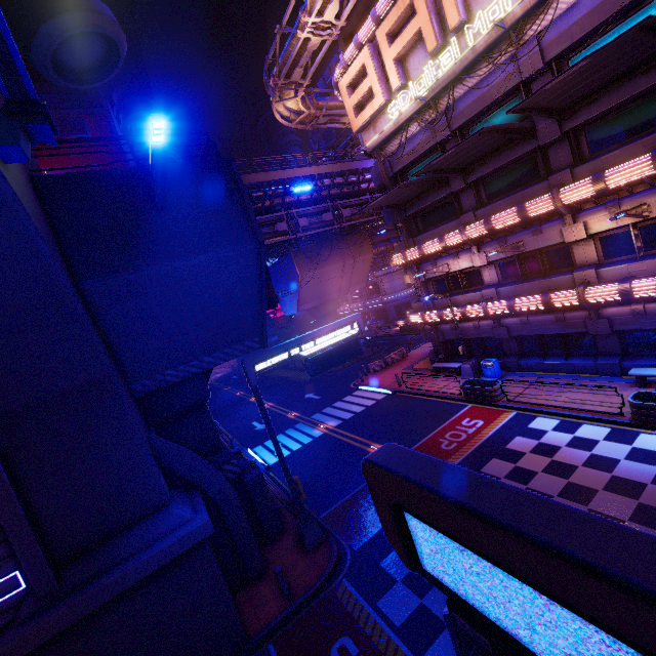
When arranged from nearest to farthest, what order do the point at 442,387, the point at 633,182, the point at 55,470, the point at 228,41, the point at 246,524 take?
the point at 55,470
the point at 246,524
the point at 633,182
the point at 442,387
the point at 228,41

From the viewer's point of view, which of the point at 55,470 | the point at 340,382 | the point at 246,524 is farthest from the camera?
the point at 340,382

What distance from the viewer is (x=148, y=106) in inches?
2149

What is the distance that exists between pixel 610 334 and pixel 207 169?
19173 mm

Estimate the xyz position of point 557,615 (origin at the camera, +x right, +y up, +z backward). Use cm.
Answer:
(103, -129, -147)

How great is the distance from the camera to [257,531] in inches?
505

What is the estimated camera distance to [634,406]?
12.4m

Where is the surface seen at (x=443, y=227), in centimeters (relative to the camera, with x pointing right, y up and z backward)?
(744, 652, -2117)

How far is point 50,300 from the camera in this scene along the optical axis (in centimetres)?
699

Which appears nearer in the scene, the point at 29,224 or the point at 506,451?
the point at 29,224

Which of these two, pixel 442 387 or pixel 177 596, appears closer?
pixel 177 596

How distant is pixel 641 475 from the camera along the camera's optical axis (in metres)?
10.4

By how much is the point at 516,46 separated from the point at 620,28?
144 inches

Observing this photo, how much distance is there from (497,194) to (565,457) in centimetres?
1383

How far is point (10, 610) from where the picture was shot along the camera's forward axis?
721 cm

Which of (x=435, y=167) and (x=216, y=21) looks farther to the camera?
(x=216, y=21)

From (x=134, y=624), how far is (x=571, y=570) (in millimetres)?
10782

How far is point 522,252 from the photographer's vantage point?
17734 millimetres

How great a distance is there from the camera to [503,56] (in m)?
15.2

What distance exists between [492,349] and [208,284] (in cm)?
1917

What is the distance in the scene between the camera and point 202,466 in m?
10.8

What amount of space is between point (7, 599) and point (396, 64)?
84.4ft

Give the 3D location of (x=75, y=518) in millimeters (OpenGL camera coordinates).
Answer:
(-6096, -4588, -7914)
